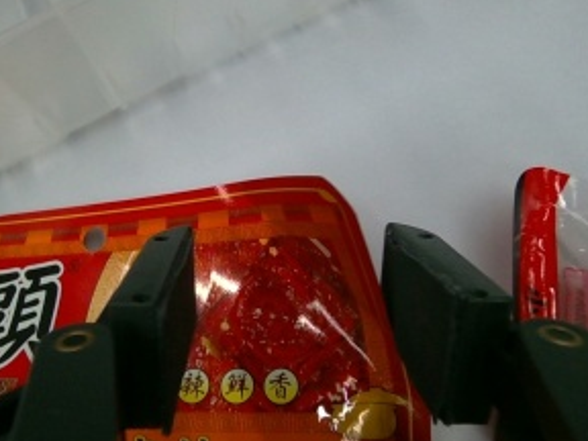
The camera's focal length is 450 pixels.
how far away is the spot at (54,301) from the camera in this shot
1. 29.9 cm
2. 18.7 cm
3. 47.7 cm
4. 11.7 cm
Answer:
4. 11.7 cm
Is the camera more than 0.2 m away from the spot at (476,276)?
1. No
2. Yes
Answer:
1. No
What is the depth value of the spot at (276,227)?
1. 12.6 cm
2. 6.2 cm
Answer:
1. 12.6 cm
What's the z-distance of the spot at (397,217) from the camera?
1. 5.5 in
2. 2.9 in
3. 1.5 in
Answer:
1. 5.5 in
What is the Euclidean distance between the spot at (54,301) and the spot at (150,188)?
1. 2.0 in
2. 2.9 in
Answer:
1. 2.0 in
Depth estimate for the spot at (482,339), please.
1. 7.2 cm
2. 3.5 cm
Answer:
1. 7.2 cm
